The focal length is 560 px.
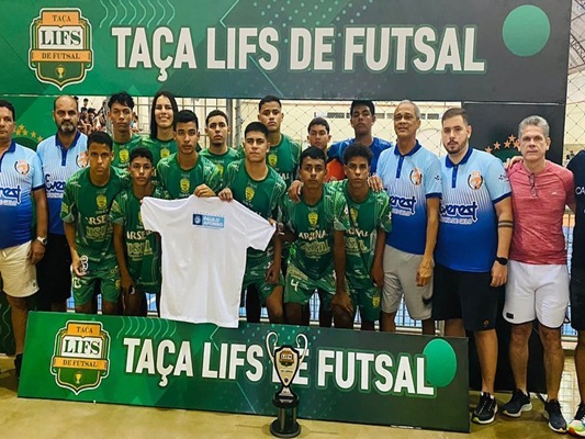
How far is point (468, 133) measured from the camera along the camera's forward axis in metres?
3.69

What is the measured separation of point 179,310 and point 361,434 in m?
1.43

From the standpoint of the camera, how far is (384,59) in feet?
13.6

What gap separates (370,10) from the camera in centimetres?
411

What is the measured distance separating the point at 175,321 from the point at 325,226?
1.21 m

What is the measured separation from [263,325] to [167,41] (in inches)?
90.0

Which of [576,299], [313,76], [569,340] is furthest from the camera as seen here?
[569,340]

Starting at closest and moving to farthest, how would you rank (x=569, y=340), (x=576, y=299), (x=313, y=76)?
(x=576, y=299) → (x=313, y=76) → (x=569, y=340)

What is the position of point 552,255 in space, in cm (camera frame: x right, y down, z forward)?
(165, 23, 358)

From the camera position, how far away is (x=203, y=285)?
12.5 feet

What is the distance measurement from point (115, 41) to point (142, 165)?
4.10 feet

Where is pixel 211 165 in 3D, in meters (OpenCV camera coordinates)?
(-0.56, -0.38, 3.91)

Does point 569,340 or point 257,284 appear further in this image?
point 569,340

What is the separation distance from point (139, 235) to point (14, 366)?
1.63 metres

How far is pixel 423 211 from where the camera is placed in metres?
3.80

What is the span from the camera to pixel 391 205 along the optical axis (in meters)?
3.85

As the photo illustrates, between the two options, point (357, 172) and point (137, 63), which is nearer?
point (357, 172)

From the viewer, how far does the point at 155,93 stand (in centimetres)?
436

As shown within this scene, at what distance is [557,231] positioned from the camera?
3.58 m

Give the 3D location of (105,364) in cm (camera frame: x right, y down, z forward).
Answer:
(-127, 99, 383)

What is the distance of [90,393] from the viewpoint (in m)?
3.82

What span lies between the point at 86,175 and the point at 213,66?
127 cm
